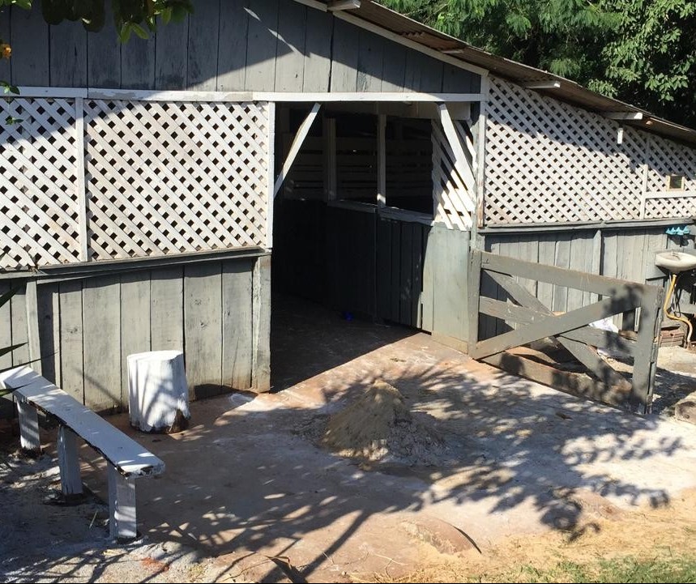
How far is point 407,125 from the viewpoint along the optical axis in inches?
491

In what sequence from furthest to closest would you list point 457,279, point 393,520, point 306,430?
point 457,279 > point 306,430 > point 393,520

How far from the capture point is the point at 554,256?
10.5 meters

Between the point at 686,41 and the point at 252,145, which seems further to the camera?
the point at 686,41

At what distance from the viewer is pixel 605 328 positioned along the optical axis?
10484mm

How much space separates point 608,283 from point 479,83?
270 cm

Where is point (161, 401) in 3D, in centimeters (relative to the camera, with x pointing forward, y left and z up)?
(731, 149, -88)

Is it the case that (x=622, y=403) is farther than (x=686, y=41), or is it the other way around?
(x=686, y=41)

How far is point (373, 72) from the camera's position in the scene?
28.1ft

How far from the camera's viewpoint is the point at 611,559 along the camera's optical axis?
534 centimetres

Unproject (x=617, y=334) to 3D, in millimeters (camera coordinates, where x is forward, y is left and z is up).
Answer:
(8070, -2377, -372)

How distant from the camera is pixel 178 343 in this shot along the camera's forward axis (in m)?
7.96

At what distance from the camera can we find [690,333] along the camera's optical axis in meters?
11.1

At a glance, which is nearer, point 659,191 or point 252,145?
point 252,145

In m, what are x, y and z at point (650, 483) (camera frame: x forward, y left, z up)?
(6.60, -2.18, -1.38)

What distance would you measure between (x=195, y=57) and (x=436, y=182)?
3.54 m

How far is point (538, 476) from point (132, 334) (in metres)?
3.50

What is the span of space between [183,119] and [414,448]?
10.8 feet

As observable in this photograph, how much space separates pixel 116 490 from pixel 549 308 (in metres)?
6.74

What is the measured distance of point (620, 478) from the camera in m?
6.67

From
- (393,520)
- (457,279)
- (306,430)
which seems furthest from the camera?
(457,279)

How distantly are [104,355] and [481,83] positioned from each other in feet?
15.5

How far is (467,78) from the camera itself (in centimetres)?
938
